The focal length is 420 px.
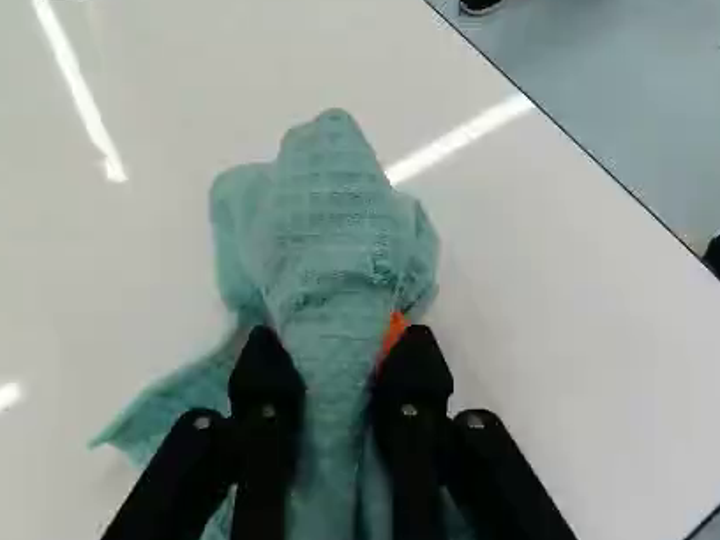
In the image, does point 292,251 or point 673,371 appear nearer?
point 292,251

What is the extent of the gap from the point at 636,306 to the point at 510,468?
0.15m

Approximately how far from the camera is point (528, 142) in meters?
0.25

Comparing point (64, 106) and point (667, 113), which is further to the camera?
point (667, 113)

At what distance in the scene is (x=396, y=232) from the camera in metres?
0.14

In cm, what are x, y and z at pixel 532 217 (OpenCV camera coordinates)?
(9.4, -2.9, 23.5)

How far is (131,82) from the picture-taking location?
0.26 meters

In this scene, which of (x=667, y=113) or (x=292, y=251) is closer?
(x=292, y=251)

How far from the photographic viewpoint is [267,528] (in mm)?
97

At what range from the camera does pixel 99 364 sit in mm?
204

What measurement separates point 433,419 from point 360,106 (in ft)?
0.64

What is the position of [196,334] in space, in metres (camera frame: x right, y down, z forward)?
(-0.082, 0.032, 0.210)

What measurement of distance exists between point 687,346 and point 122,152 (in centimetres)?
32.3

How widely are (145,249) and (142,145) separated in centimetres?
7.0

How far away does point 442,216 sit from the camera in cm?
23.5

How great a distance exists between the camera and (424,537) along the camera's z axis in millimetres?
98

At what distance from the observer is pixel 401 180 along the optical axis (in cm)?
24.1
